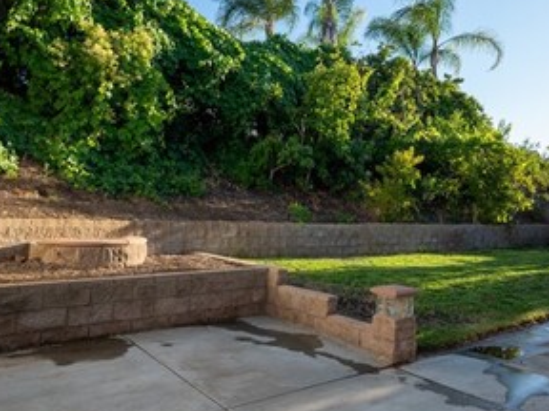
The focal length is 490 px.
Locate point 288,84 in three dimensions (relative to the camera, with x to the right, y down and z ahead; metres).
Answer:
(0.58, -3.79, 15.13)

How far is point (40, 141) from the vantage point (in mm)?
11429

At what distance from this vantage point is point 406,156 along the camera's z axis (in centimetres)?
1475

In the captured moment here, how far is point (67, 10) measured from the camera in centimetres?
1134

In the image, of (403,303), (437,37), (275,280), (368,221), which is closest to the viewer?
(403,303)

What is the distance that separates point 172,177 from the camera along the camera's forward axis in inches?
510

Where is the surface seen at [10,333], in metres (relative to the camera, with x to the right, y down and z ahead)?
(-2.64, 1.31, 5.92)

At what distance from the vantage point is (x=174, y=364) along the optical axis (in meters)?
5.35

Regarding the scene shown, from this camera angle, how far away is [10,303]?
19.3 ft

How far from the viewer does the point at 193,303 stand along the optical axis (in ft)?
22.8

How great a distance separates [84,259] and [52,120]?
4616 millimetres

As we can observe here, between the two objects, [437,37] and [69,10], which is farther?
[437,37]

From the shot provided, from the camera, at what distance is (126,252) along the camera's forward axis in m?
8.51

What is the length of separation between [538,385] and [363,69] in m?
15.1

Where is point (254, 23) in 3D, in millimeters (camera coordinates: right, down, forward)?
(-622, -7546, 20215)

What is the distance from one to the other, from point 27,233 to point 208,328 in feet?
13.1

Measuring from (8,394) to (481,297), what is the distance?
6.73m

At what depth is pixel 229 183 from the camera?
14.6 metres

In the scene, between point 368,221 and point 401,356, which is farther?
point 368,221

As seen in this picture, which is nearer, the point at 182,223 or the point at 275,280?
the point at 275,280

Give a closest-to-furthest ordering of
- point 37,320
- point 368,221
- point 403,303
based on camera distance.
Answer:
point 403,303, point 37,320, point 368,221

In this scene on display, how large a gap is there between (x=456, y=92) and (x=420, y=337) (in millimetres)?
17654

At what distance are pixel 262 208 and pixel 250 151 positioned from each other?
184 cm
